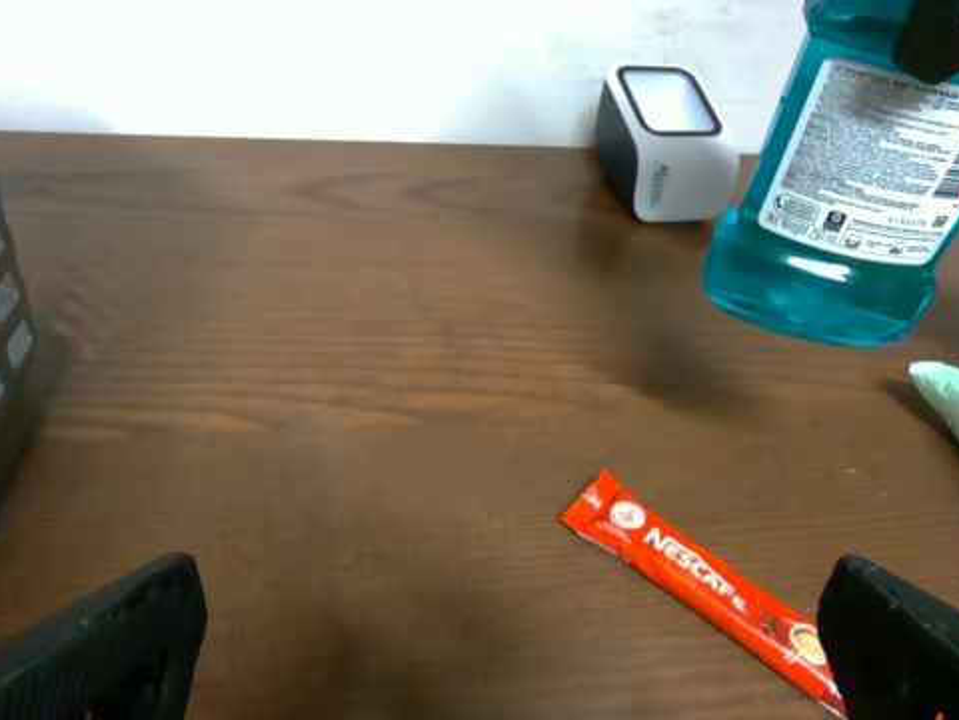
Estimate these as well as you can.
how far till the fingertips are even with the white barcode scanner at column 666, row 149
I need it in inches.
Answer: Approx. 17.0 in.
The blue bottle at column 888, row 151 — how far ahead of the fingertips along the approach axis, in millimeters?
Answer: Approx. 129 mm.
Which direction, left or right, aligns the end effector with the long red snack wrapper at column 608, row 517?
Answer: Right.
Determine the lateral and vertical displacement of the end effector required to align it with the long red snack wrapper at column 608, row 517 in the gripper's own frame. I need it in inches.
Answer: 1.7 in to the right, then 4.4 in down.
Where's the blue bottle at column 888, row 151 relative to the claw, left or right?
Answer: Right.
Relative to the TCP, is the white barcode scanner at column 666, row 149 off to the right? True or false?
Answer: True.
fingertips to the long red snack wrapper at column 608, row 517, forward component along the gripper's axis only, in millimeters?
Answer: Approx. 152 mm.
